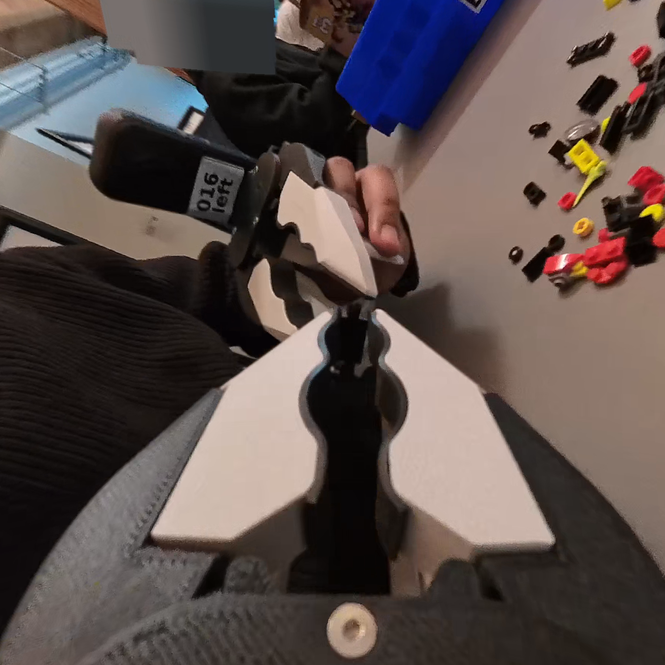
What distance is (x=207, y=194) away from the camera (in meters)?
0.260

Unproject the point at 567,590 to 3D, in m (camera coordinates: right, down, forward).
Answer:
(0.033, 0.037, 0.054)

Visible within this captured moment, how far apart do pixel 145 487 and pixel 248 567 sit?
2.6cm

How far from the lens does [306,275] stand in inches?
9.47

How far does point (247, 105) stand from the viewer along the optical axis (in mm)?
990

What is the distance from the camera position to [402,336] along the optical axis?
0.114 metres

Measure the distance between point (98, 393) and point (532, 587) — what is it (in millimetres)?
285

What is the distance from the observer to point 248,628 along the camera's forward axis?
0.049m

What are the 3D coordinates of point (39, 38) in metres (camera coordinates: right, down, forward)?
(-2.850, -2.859, 4.292)

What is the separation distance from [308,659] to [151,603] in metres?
0.024

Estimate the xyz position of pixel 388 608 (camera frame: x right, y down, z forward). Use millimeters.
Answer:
(7, 35, 50)

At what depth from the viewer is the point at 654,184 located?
0.510 ft

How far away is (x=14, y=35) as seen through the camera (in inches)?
158.00

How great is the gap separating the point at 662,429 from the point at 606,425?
1.8cm

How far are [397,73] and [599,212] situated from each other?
0.323 meters

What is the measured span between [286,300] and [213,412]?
0.118 meters

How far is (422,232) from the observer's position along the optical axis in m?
0.356

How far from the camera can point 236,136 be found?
1041mm
